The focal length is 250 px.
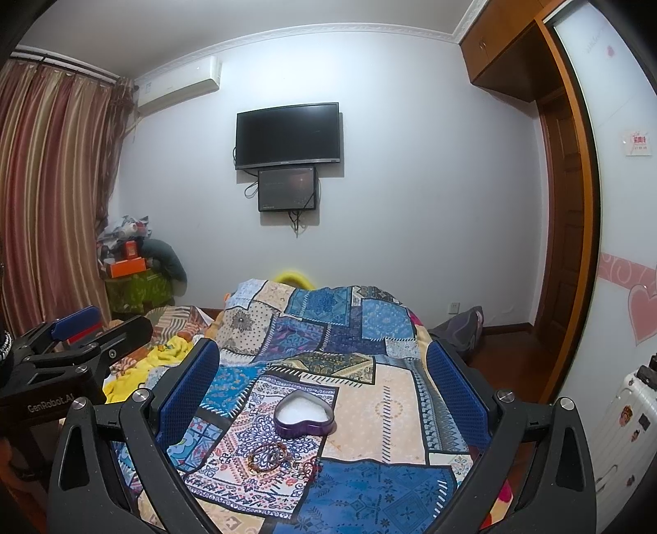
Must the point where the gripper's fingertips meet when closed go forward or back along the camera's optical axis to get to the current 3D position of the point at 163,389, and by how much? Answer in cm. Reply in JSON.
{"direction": "back", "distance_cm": 5.9}

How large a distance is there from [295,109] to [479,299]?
1.94 metres

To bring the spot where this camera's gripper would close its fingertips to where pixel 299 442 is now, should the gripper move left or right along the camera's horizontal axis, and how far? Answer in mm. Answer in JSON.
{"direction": "left", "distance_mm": 33}

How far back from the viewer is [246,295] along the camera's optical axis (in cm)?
100.2

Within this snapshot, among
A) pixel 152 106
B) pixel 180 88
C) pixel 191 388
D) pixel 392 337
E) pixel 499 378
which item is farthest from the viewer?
pixel 152 106

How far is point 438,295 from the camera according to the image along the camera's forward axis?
171.5 cm

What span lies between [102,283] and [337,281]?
1839 mm

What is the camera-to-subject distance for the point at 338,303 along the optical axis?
3.368 ft

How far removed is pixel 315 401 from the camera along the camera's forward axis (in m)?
0.41

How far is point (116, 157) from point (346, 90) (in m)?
2.13

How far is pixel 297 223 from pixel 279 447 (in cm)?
151.0

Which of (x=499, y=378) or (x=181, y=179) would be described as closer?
(x=499, y=378)

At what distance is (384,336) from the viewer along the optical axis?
2.809 ft

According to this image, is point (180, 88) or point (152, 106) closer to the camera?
point (180, 88)

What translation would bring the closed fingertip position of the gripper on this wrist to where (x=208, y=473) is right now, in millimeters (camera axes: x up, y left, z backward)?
(-256, 162, -123)

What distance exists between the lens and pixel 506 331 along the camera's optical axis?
1.70 meters

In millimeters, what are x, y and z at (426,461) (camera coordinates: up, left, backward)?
(-289, -163, -281)

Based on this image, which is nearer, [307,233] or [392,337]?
[392,337]

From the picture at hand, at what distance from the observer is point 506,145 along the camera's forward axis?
1.39 meters

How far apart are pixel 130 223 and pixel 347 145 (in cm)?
175.0

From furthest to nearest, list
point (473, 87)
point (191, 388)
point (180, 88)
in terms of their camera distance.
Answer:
point (180, 88), point (473, 87), point (191, 388)

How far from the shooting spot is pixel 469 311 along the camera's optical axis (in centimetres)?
155.7

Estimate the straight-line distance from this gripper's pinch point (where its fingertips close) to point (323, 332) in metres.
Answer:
0.78

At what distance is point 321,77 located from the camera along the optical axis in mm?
1451

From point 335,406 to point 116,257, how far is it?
1861mm

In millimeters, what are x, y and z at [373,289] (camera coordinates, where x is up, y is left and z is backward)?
(-75, -225, -1056)

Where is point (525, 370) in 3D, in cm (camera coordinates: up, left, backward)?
(-67.7, -140.9, -121.3)
